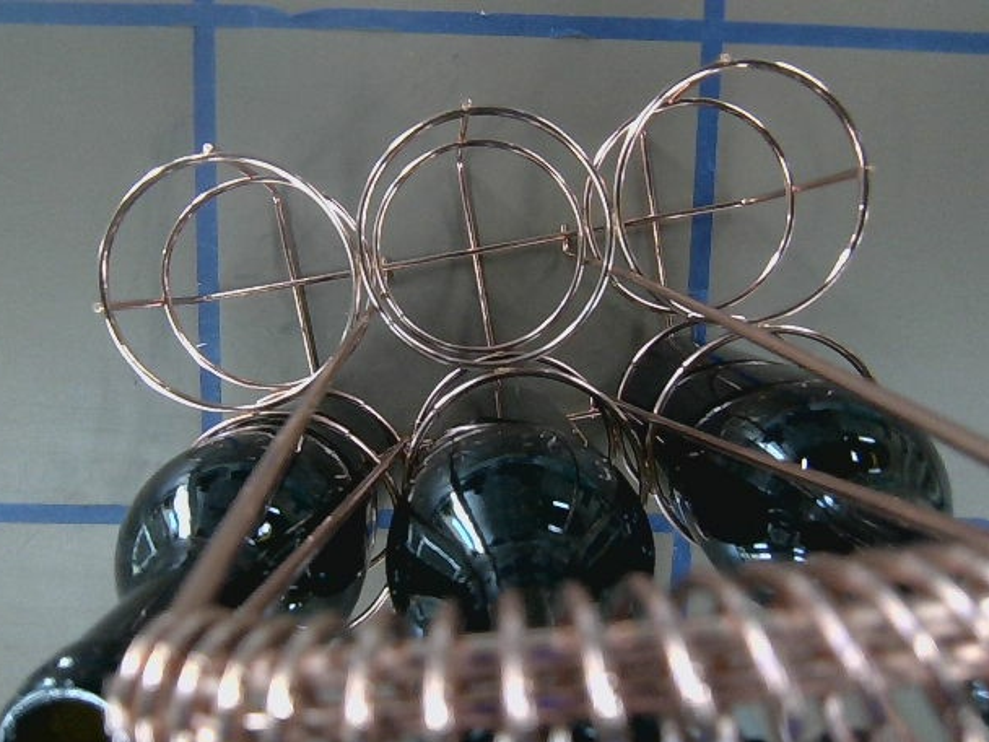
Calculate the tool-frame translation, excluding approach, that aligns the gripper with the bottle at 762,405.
Go 7.3 centimetres right and 4.8 centimetres up.
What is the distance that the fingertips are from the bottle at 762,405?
11.0 centimetres, roughly.
